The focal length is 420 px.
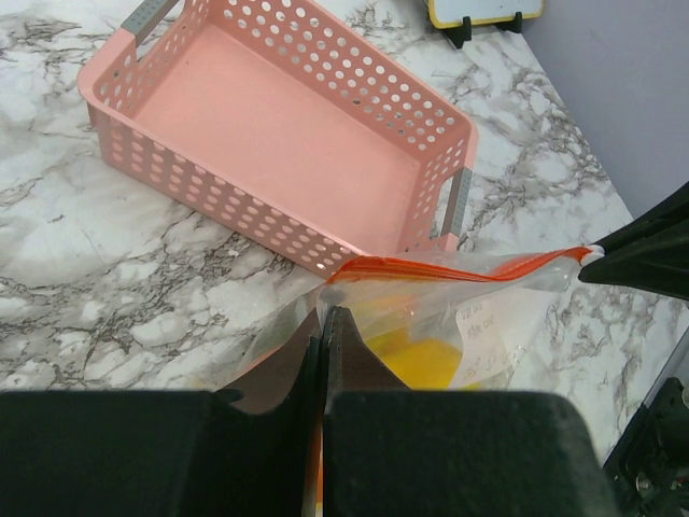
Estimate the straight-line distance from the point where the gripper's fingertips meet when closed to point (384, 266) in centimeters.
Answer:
5.9

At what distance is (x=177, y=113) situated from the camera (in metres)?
0.371

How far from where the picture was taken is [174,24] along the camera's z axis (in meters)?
0.341

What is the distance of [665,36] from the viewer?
2.019 ft

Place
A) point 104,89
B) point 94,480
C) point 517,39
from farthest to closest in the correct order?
point 517,39 > point 104,89 > point 94,480

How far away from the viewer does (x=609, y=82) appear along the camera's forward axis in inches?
26.94

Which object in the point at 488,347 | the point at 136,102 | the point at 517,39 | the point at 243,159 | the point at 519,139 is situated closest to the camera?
the point at 488,347

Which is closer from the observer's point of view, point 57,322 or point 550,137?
point 57,322

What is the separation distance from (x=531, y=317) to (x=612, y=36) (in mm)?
641

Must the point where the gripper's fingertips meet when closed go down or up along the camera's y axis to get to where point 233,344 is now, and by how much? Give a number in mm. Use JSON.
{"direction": "down", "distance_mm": 45}

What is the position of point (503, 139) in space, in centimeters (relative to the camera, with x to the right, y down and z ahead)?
(21.9, -17.7, 59.5)

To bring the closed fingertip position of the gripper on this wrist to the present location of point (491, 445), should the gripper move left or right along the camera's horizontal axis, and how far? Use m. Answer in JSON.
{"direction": "right", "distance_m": 0.017}

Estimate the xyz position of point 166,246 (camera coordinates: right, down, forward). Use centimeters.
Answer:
(-14.4, -1.4, 33.2)

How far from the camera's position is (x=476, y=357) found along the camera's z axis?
22.4 cm

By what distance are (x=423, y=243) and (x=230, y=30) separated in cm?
28.4

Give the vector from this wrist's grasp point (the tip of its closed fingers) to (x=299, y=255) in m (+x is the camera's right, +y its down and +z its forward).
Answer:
(-0.034, -0.026, 0.210)

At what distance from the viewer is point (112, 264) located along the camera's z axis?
0.309 meters

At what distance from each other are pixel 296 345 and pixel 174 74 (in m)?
0.367

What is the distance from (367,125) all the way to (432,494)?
473 mm

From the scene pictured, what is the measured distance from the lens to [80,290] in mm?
295

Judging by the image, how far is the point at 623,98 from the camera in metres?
0.678

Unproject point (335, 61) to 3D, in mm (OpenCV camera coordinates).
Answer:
(-13, -200, 416)

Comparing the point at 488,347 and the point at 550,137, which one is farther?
the point at 550,137

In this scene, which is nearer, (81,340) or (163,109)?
(81,340)

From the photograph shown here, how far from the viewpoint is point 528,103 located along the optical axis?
65.8cm

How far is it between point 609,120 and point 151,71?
0.707 meters

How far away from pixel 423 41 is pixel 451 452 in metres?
0.645
